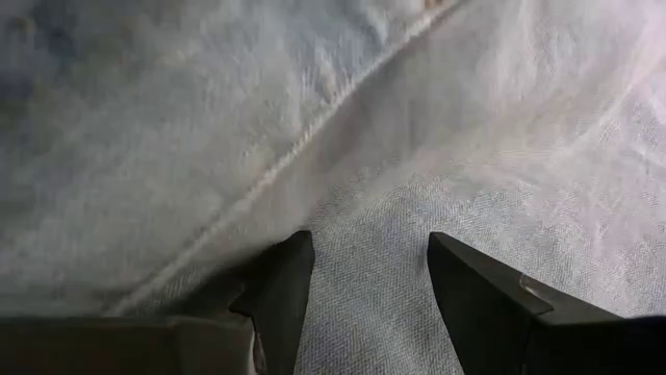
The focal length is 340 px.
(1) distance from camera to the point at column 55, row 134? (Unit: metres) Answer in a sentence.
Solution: The point at column 55, row 134 sits 0.089 meters from the camera.
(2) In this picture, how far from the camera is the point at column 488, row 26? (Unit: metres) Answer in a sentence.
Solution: The z-distance from the camera to the point at column 488, row 26 is 0.151 meters.
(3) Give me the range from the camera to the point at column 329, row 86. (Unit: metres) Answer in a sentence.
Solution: From the lens, the point at column 329, row 86 is about 0.123 meters away.
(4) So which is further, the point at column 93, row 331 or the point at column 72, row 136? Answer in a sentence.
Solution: In terms of distance to the camera, between the point at column 93, row 331 and the point at column 72, row 136 the larger belongs to the point at column 72, row 136.
